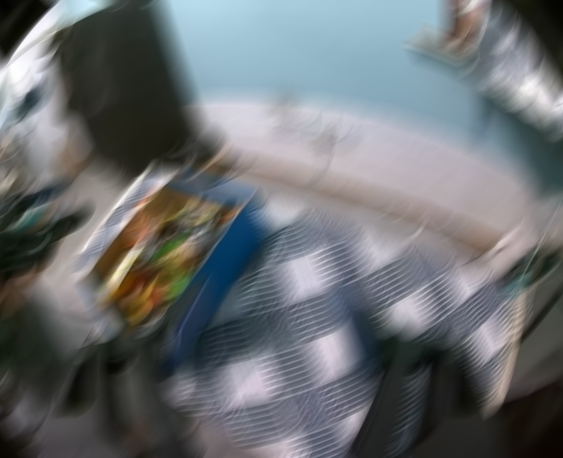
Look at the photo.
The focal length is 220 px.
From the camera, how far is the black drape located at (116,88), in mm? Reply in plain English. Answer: Looks like 595 mm.
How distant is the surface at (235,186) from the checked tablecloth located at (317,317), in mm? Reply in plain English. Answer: Approximately 902 mm.
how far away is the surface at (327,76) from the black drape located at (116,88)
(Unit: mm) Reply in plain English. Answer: Best guess: 848 mm.
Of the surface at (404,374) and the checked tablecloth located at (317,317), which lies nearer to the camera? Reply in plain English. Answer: It looks like the surface at (404,374) is nearer.
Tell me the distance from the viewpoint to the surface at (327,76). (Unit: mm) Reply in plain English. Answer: The surface at (327,76) sits about 588 mm away.
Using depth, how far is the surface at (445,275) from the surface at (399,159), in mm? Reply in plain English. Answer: Roughly 531 mm in a straight line.
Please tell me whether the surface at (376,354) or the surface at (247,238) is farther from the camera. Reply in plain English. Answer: The surface at (247,238), I'd say.
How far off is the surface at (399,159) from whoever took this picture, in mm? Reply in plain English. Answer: 682 mm or so.
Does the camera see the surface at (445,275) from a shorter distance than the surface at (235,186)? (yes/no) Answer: yes
